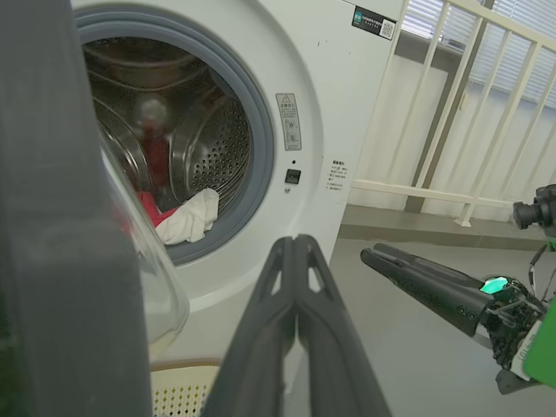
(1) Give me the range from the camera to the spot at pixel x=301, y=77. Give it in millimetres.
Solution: 442 millimetres or so.
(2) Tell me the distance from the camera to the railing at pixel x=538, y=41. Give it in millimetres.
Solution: Around 1247 millimetres.
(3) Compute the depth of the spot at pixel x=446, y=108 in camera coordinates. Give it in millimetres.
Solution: Its depth is about 1349 millimetres.
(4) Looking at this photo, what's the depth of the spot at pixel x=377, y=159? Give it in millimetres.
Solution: I'd say 1470 millimetres.
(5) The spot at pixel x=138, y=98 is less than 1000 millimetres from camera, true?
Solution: yes
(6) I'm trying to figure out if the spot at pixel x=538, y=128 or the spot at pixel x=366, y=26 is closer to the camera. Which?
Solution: The spot at pixel x=366, y=26, by the look of it.
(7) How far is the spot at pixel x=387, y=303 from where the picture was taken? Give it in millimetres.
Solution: Around 1079 millimetres.
